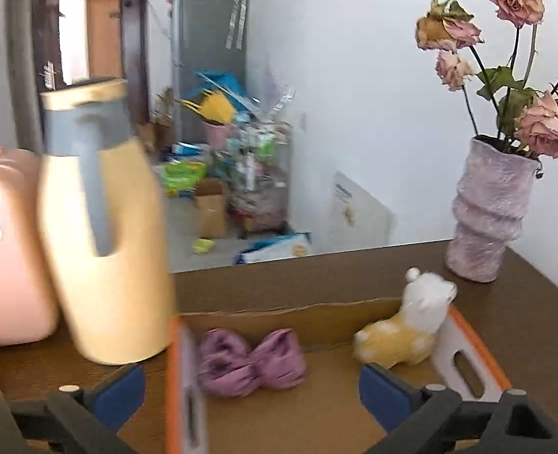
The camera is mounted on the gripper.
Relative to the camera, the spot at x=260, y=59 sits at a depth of 95.8 inches.
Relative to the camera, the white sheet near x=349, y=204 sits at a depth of 58.7 inches.
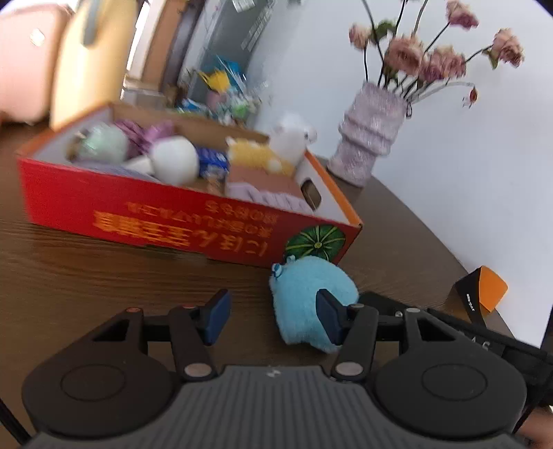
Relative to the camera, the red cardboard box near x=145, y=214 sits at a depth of 7.3 inches.
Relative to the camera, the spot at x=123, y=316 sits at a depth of 3.2 inches.
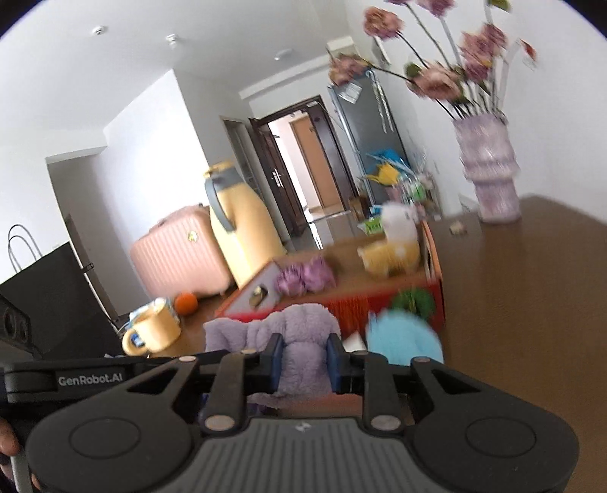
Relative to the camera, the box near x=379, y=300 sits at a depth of 12.6 inches.
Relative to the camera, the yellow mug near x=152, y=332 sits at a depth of 21.5 inches.
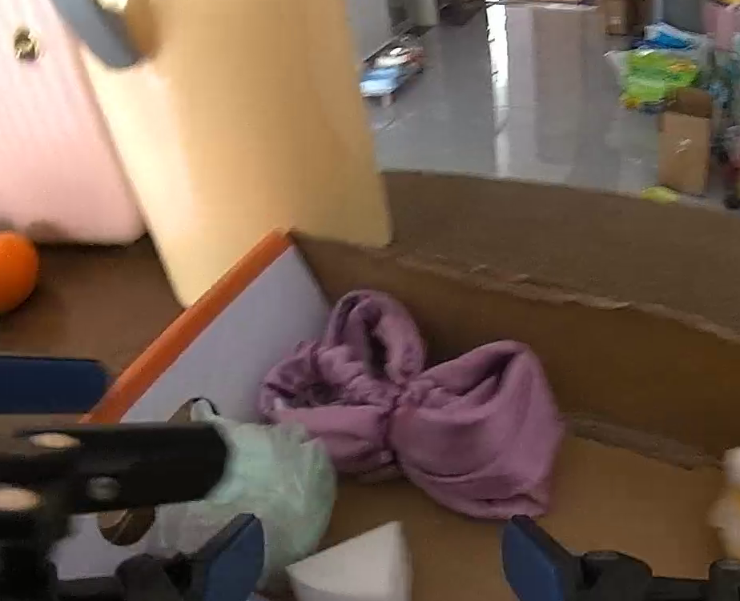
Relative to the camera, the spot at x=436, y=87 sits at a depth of 109.9 inches.
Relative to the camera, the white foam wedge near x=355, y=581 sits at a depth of 6.8 inches.
